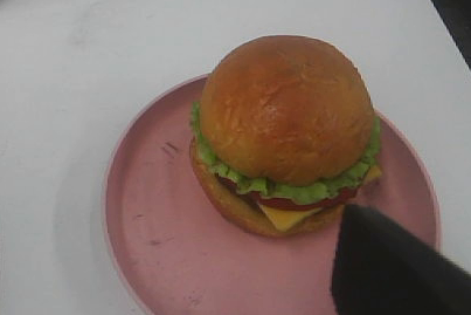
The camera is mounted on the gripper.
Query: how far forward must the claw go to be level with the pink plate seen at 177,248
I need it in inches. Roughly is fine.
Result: Estimated 8in.
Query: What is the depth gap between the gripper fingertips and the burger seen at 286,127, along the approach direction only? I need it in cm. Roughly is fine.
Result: The burger seen at 286,127 is 18cm ahead.
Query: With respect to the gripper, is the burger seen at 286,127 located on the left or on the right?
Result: Right, as far as I can tell.
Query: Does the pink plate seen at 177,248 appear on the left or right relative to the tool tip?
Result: For the pink plate seen at 177,248, it's right.
